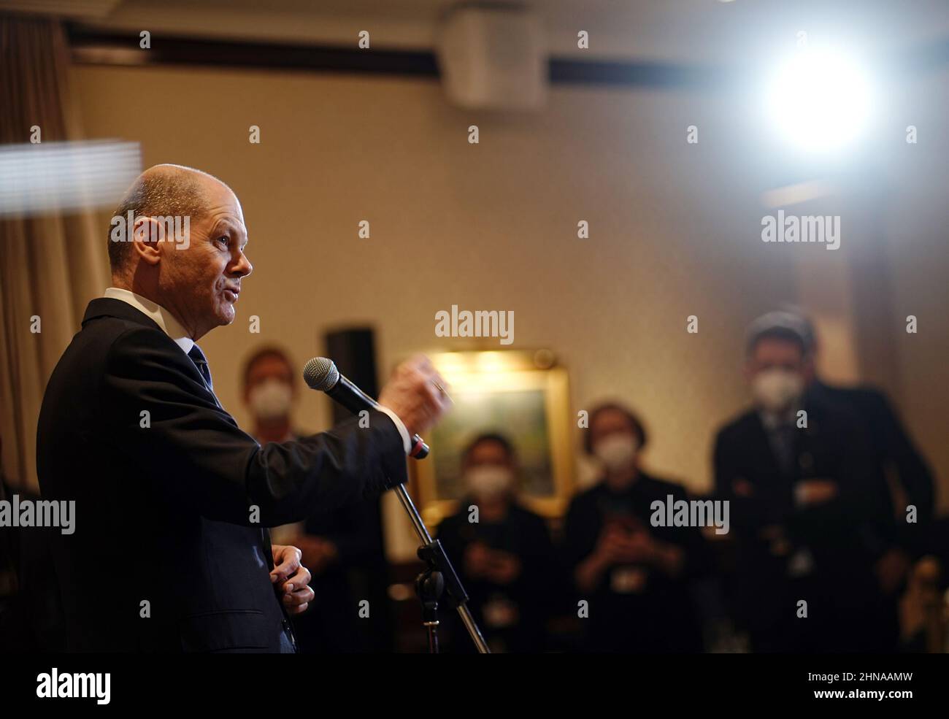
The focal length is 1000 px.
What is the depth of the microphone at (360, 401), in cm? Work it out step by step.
Edges: (306, 363), (429, 447)
Actual span across the line of sight ≈ 21.4 cm
Apparent span = sqrt((429 - 306)^2 + (447 - 363)^2) = 149 px
Depth = focal length * actual span / apparent span = 1000 * 21.4 / 149 = 143.6 cm
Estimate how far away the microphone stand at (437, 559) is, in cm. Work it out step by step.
Edges: (395, 493), (489, 650)
Actual span across the line of sight ≈ 27.4 cm
Apparent span = sqrt((489 - 395)^2 + (650 - 493)^2) = 183 px
Depth = focal length * actual span / apparent span = 1000 * 27.4 / 183 = 149.7 cm
